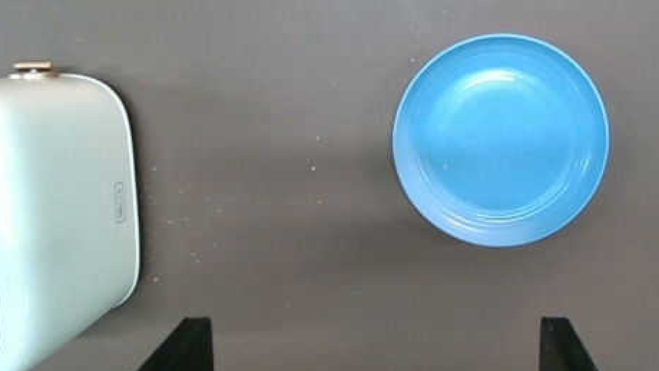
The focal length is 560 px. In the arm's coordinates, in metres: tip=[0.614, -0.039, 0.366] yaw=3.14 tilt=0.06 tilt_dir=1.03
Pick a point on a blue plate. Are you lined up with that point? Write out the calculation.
Blue plate: at (502, 123)
Spot straight below the gripper: (414, 131)
Error right in the image ≈ 0.082 m
Error up in the image ≈ 0.005 m
Image right, in the arm's axes = (cos(yaw), sin(yaw)) = (cos(3.14), sin(3.14)) = (-1.000, 0.002)
Image up, in the arm's axes = (-sin(yaw), cos(yaw)) = (-0.002, -1.000)
Move = error right × image right + error up × image up = 0.082 × (-1.000, 0.002) + 0.005 × (-0.002, -1.000) = (-0.082, -0.005) m
Goal = tip + move = (0.614, -0.039) + (-0.082, -0.005) = (0.532, -0.044) m
Distance to move = √((-0.082)² + (-0.005)²) = 0.082 m
Lined up (within 0.02 m)? 0.082 ≥ 0.02, so no
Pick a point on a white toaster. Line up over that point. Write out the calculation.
White toaster: at (43, 195)
Spot straight below the gripper: (414, 131)
Error right in the image ≈ -0.270 m
Error up in the image ≈ -0.021 m
Image right, in the arm's axes = (cos(yaw), sin(yaw)) = (cos(3.14), sin(3.14)) = (-1.000, 0.002)
Image up, in the arm's axes = (-sin(yaw), cos(yaw)) = (-0.002, -1.000)
Move = error right × image right + error up × image up = -0.270 × (-1.000, 0.002) + (-0.021) × (-0.002, -1.000) = (0.270, 0.020) m
Goal = tip + move = (0.614, -0.039) + (0.270, 0.020) = (0.884, -0.019) m
Distance to move = √(0.270² + 0.020²) = 0.271 m
Lined up before moving (within 0.02 m)? 0.271 ≥ 0.02, so no
